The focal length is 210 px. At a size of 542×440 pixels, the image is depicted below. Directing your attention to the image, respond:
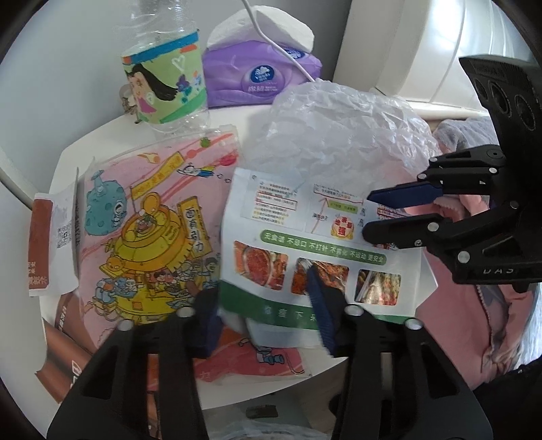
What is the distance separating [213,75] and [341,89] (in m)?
0.123

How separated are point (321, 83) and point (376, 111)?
0.056m

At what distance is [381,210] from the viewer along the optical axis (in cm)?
12.9

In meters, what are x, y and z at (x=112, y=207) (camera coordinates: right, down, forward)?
(-0.121, -0.012, 0.127)

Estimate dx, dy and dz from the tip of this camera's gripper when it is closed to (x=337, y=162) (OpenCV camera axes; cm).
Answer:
(5.1, -8.0, 1.4)

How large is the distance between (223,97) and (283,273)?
181 mm

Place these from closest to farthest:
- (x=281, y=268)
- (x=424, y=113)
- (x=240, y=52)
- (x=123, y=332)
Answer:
(x=123, y=332) → (x=281, y=268) → (x=240, y=52) → (x=424, y=113)

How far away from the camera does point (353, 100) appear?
0.491 feet

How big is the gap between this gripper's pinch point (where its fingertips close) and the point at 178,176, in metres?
0.097

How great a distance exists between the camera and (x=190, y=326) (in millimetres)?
71

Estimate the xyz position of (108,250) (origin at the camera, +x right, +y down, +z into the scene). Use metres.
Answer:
(-0.115, 0.020, 0.115)

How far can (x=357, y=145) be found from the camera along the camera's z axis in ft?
0.471

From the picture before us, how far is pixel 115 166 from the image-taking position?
142 millimetres

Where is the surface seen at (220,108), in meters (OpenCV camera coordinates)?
(-0.050, -0.119, 0.188)

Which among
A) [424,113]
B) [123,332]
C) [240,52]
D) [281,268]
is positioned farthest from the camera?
[424,113]

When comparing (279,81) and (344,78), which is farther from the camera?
(344,78)

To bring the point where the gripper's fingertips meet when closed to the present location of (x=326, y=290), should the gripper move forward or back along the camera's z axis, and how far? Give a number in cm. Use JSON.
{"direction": "back", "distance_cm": 3.8}

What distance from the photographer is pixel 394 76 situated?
6.66 inches

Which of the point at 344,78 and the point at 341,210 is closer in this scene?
the point at 341,210

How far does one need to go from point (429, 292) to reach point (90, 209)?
32.3 cm

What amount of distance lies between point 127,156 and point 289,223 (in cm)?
15.5

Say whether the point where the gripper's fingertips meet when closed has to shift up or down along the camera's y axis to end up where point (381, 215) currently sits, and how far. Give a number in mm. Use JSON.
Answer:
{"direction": "up", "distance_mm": 40}

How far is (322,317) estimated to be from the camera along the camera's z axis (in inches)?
3.23

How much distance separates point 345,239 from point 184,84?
0.157m

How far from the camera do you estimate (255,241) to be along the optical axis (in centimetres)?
11.2

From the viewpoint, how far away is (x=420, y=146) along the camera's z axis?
14.3cm
